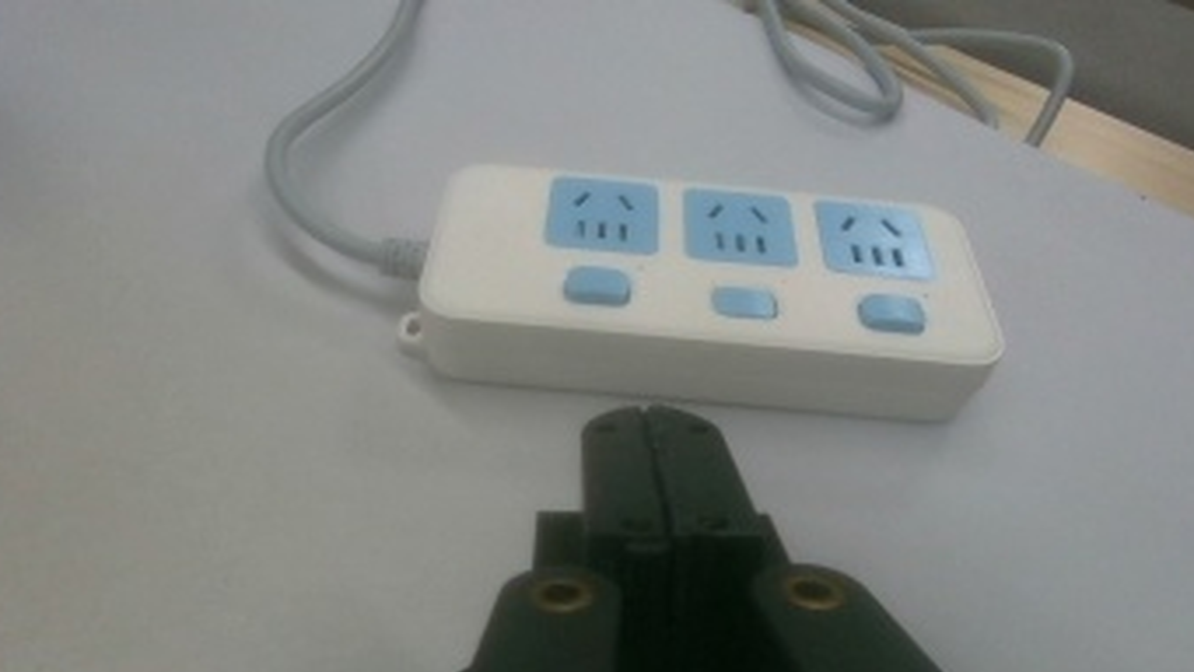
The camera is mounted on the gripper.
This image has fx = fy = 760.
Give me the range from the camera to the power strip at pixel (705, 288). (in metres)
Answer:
0.218 metres.
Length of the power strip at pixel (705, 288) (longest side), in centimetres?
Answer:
16.5 centimetres.
